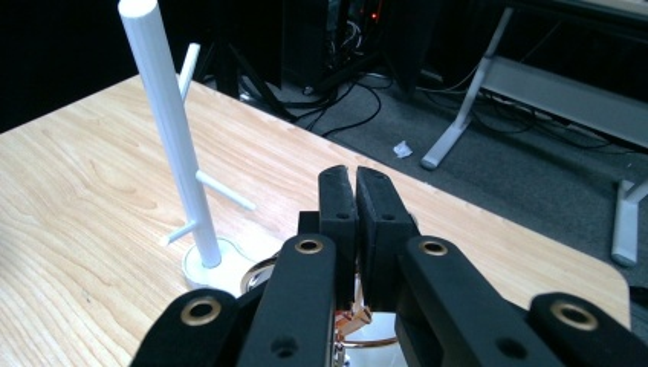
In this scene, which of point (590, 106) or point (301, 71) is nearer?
point (590, 106)

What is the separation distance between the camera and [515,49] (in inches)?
60.32

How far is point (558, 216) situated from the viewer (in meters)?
1.290

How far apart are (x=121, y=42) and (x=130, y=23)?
1.133 m

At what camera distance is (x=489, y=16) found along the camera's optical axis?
159.7 centimetres

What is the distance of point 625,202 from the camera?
51.34 inches

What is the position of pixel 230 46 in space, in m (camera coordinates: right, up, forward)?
(-0.413, 0.604, 1.466)

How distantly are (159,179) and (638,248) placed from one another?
1566 millimetres

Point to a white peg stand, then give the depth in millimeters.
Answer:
(171, 130), 223 millimeters

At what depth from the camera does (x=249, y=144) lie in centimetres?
50.0

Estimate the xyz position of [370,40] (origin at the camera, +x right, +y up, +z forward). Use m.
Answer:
(0.269, 0.811, 1.885)

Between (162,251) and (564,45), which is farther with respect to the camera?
(564,45)

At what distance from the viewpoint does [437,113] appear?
172.7 centimetres

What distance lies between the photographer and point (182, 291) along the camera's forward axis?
1.094ft

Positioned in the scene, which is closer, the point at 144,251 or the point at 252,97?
the point at 144,251

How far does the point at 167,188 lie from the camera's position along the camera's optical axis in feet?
1.408

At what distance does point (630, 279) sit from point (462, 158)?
0.708 meters

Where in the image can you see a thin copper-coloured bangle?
(257, 271)

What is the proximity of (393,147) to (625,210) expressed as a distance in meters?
0.924
